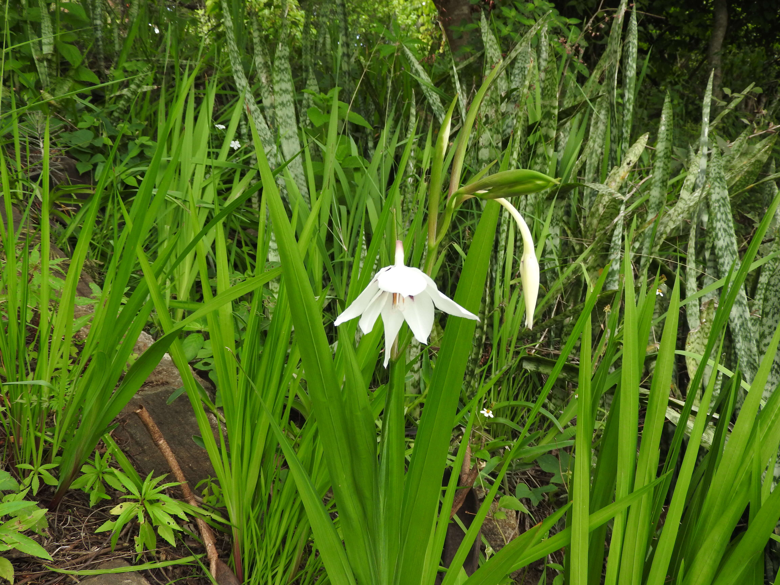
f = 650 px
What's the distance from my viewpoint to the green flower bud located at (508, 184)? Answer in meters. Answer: approximately 0.409 m
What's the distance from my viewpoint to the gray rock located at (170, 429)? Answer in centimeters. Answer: approximately 74.8 cm
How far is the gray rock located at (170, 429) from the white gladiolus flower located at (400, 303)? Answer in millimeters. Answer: approximately 432 mm
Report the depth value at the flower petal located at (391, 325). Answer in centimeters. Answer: approximately 44.3 cm
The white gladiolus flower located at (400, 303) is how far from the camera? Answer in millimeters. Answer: approximately 438 mm
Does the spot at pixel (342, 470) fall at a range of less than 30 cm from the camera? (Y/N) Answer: N
